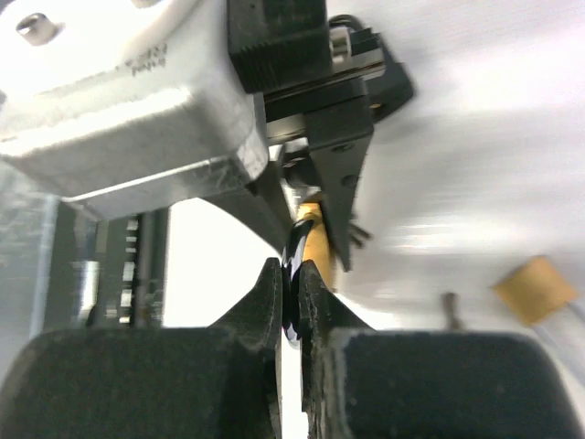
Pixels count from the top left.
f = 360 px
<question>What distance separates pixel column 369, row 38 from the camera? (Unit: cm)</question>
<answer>10.8</answer>
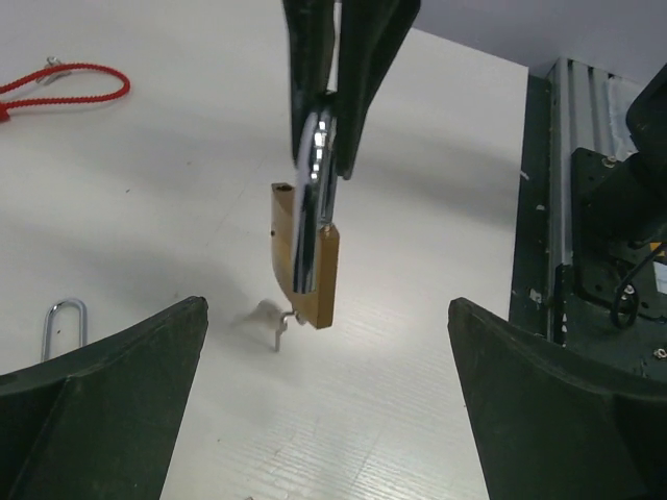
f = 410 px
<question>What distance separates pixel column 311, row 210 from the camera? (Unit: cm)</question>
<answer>12.4</answer>
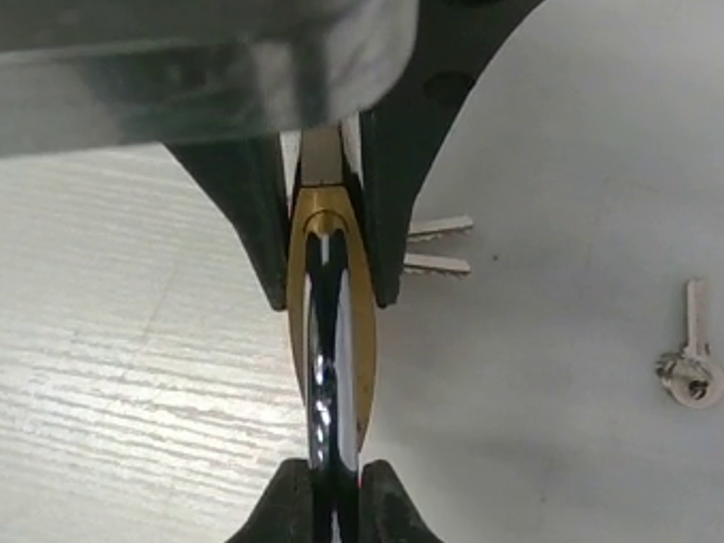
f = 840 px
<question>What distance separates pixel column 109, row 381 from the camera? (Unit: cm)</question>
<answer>22.9</answer>
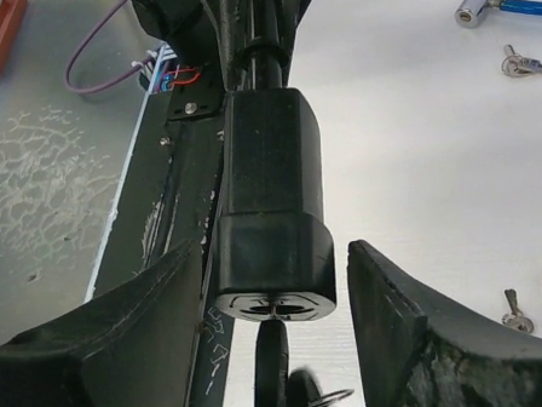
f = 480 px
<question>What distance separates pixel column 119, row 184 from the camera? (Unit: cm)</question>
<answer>54.5</answer>
